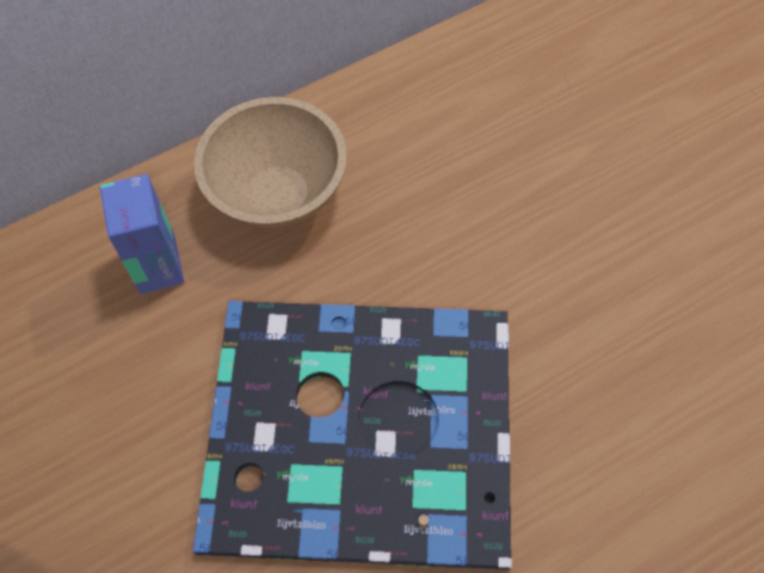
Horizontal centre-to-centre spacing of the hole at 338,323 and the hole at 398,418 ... 6.3 cm
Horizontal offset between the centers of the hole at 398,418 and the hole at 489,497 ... 6.0 cm
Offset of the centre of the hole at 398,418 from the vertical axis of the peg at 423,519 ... 5.4 cm
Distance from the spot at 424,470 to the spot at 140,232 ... 18.6 cm
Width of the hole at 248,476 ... 1.5 cm
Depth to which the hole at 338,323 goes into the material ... 0.3 cm
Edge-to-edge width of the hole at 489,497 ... 0.6 cm
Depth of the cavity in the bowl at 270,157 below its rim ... 3.4 cm
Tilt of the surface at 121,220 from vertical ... 90°
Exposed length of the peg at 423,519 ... 0.6 cm
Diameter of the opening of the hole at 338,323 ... 0.8 cm
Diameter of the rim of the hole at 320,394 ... 2.6 cm
